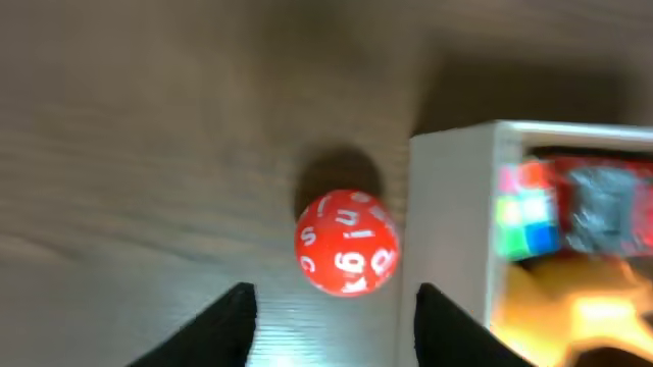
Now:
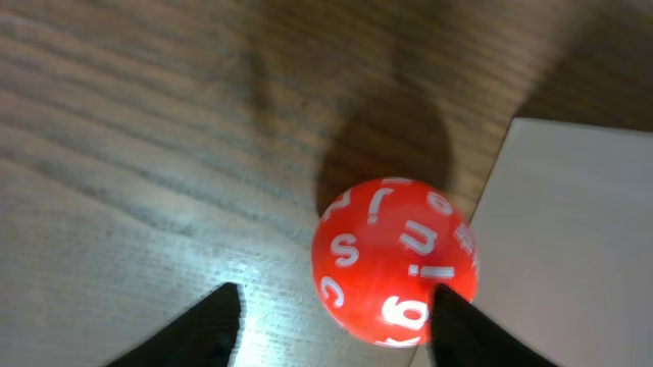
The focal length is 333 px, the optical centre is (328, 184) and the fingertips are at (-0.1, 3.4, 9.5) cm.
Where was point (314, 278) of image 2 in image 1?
[297, 260]
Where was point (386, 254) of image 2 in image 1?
[329, 230]
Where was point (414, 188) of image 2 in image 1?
[344, 192]
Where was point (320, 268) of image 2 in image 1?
[298, 252]
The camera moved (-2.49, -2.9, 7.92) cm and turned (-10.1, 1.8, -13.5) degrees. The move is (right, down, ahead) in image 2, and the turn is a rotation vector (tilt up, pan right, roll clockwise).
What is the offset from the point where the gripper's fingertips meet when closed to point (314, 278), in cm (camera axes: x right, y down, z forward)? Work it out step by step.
In image 1: (297, 260)
Lens distortion: small
With the camera's turn undone = (297, 260) rotated by (10.1, -1.8, 13.5) degrees = (277, 190)
Disparity in y = 190 − 278 = -88 px
Pixels from centre = 190 − 184 = 6 px
Depth = (focal length × move down − pixels from centre × move ahead) ÷ disparity = (333 × (-2.9) − 6 × 7.92) ÷ (-88) = (-965.7 − 47.52) ÷ (-88) = -1013.22 ÷ (-88) = 11.5 cm
Right of the camera = (x − centre x) × depth ÷ focal length = (314 − 328) × 11.5 ÷ 333 = -0.5 cm
Down from the camera = (y − centre y) × depth ÷ focal length = (278 − 184) × 11.5 ÷ 333 = 3.2 cm
Offset = (right, down, depth) − fingertips = (-0.5, 3.2, 11.5) − (-0.1, 3.4, 9.5) = (-0.4, -0.2, 2.0) cm
Between the fingers? no
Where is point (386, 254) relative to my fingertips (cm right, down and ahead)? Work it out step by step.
In image 1: (329, 230)
Lens distortion: small
With the camera's turn undone = (329, 230) rotated by (10.1, -1.8, 13.5) degrees = (315, 169)
Disparity in y = 169 − 254 = -85 px
Pixels from centre = 169 − 184 = -15 px
Depth = (focal length × move down − pixels from centre × move ahead) ÷ disparity = (333 × (-2.9) − (-15) × 7.92) ÷ (-85) = (-965.7 − (-118.8)) ÷ (-85) = -846.9 ÷ (-85) = 10.0 cm
Right of the camera = (x − centre x) × depth ÷ focal length = (386 − 328) × 10.0 ÷ 333 = 1.7 cm
Down from the camera = (y − centre y) × depth ÷ focal length = (254 − 184) × 10.0 ÷ 333 = 2.1 cm
Offset = (right, down, depth) − fingertips = (1.7, 2.1, 10.0) − (-0.1, 3.4, 9.5) = (1.8, -1.3, 0.5) cm
Between the fingers? maybe
